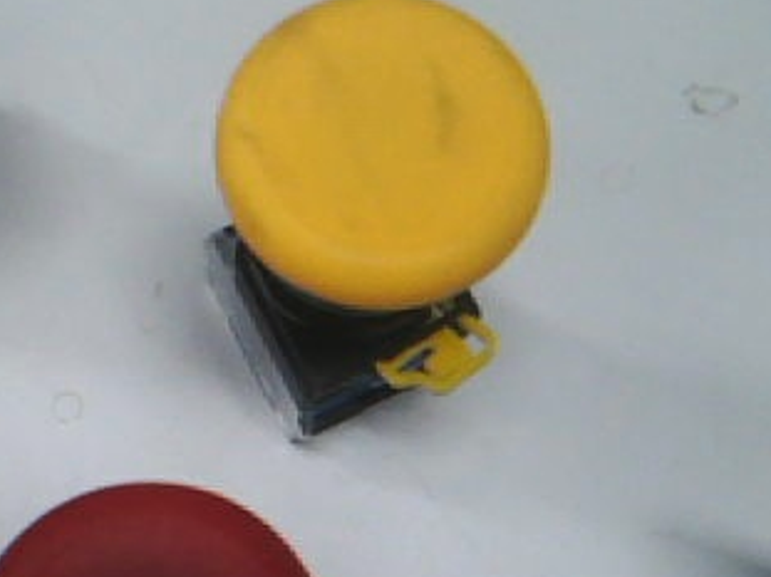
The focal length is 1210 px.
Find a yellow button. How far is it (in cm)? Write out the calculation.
Pixel: (380, 122)
Opposite edges: (216, 151), (549, 151)
Size in pixels = 549 - 216 = 333 px
Actual size: about 3.8 cm
Depth = focal length * actual size / size in pixels = 1210 * 3.8 / 333 = 13.8 cm
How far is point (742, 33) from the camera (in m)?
0.22
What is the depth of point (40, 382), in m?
0.21
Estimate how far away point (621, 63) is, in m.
0.22
